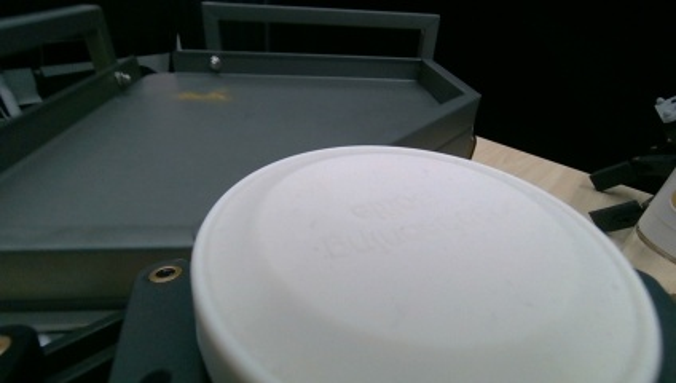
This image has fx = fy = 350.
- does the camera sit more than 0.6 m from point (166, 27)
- yep
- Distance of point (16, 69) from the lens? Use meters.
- Around 1.73 m.
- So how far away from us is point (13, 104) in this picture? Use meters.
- About 1.78 m from the camera.
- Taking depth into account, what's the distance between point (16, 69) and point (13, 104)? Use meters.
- Roughly 0.18 m.
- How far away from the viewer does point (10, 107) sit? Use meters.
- Close to 1.77 m.
